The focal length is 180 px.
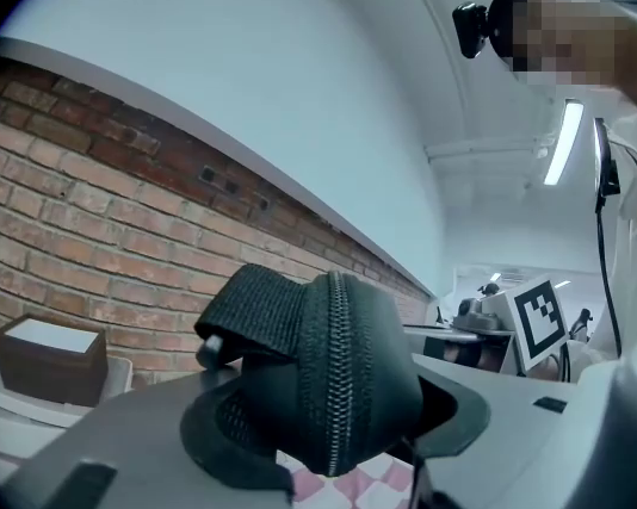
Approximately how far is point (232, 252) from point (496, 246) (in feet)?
10.38

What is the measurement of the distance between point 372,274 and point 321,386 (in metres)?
1.11

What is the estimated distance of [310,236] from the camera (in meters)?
0.74

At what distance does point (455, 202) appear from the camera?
2311 millimetres

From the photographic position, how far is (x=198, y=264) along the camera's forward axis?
451 millimetres

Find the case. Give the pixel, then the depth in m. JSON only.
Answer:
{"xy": [350, 352], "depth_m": 0.064}

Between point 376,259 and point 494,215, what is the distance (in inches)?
96.77

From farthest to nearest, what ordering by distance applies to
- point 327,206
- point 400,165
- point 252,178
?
1. point 400,165
2. point 327,206
3. point 252,178

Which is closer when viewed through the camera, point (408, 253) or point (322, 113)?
point (322, 113)

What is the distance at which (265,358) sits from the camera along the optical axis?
0.227 feet

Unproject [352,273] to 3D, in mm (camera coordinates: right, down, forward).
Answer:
(184, 104, 960)

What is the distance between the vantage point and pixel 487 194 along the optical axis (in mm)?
1864

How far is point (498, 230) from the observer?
6.305 feet

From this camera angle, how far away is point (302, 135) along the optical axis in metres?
0.50

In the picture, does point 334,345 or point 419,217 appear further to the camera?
point 419,217

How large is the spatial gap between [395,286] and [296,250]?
106.8 centimetres

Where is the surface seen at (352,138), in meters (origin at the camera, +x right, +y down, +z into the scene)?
(0.133, -0.487, 0.683)

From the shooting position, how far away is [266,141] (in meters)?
0.43
